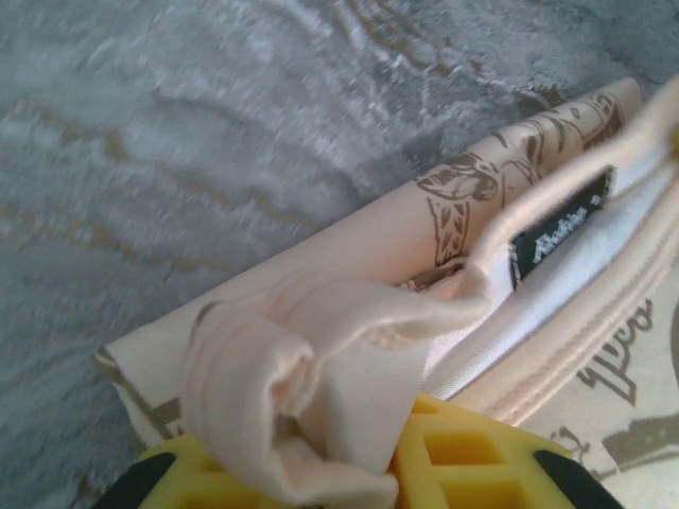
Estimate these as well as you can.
Operator: so is the dark neck label at (560, 225) left of the tool tip or what
Robot: No
Operator: To center the gripper's aim on the t-shirt at (350, 244), which vertical direction in the camera picture?
Robot: Up
Operator: 5 cm forward along the gripper axis — would that still leave it short of the dark neck label at (560, 225)?
Robot: No
